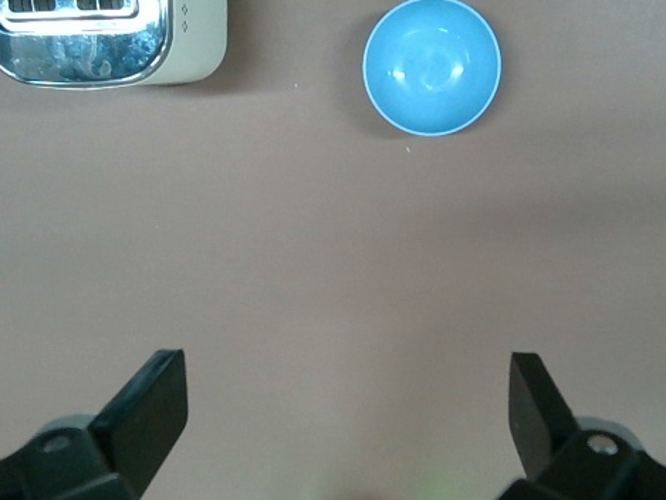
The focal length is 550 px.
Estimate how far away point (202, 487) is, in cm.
68.7
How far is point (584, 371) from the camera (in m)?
0.652
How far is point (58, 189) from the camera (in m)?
0.616
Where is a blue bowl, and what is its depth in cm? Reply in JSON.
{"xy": [432, 54], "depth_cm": 56.6}
